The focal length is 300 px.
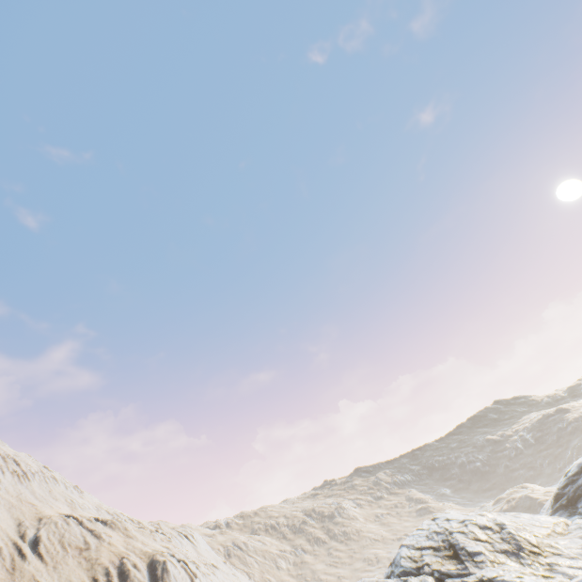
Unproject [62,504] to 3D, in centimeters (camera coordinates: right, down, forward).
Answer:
(-3793, 3536, 4946)

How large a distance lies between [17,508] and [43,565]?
1536 cm

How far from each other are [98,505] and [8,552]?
28543mm

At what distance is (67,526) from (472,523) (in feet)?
158

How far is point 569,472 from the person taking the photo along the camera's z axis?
32276 millimetres

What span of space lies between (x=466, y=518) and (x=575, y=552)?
24.2 ft

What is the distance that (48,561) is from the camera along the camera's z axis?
1296 inches

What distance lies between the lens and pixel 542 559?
1944 centimetres

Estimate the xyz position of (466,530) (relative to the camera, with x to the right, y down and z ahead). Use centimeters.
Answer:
(1370, 1868, 2341)

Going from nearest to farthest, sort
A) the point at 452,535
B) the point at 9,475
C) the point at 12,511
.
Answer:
the point at 452,535 → the point at 12,511 → the point at 9,475

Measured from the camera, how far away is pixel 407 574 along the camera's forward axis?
2050 cm

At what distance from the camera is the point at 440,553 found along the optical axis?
72.7 ft

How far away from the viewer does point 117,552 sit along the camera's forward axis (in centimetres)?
3638

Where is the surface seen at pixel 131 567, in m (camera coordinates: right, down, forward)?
(-17.99, 31.04, 33.50)

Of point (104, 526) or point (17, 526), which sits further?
point (104, 526)

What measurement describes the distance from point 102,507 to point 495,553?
66911mm

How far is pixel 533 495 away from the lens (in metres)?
70.1

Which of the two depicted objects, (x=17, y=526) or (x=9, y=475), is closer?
(x=17, y=526)

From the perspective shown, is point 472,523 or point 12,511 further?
point 12,511

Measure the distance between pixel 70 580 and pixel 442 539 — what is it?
37199mm

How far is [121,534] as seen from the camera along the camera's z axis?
135ft

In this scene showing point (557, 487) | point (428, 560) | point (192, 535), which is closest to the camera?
point (428, 560)

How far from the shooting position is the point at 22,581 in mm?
29453
